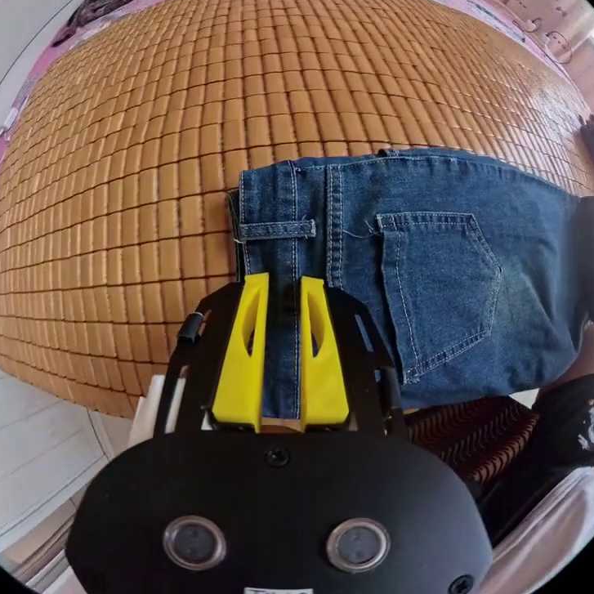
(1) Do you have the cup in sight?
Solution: no
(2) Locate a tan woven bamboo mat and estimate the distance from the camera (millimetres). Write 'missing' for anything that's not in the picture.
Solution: x=161, y=145, 203 millimeters
